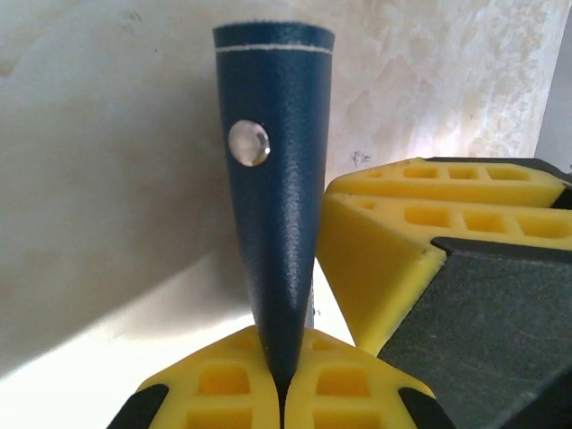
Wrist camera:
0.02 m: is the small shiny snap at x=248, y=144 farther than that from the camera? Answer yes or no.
yes
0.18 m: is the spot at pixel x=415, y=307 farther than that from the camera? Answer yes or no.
no
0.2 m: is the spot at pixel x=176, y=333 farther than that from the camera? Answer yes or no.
no
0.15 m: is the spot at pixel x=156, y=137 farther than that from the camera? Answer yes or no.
no
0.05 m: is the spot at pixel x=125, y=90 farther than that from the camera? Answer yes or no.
yes
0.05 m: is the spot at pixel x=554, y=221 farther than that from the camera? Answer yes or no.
yes
